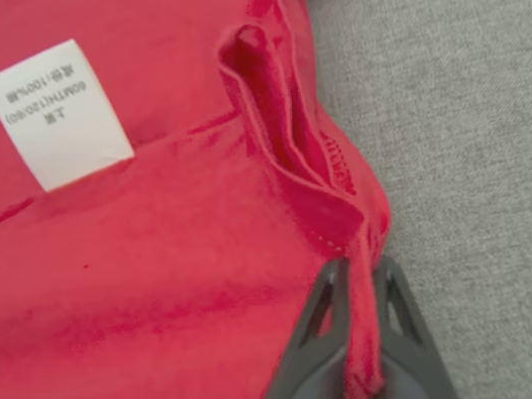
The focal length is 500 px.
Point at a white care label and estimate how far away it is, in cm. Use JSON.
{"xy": [47, 96], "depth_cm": 12.2}
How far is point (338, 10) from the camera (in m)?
0.163
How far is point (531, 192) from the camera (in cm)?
12.2
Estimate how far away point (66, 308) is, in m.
0.118
